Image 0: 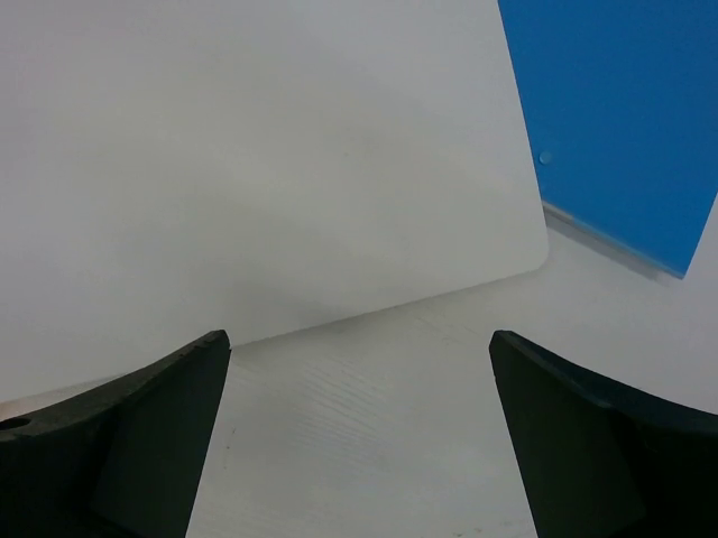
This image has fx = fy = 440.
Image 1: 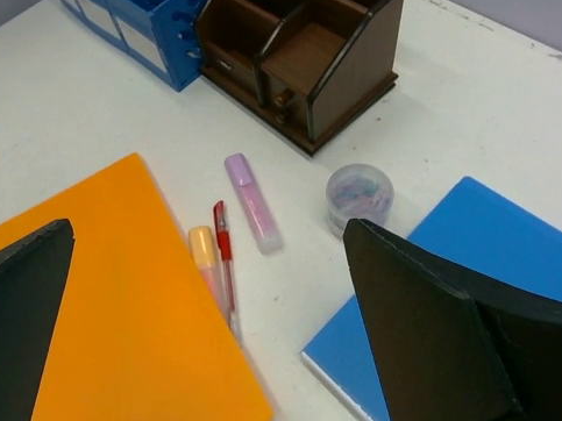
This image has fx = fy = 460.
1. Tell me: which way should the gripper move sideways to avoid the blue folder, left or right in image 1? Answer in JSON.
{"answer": "left"}
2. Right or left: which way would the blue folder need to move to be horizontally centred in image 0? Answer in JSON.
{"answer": "left"}
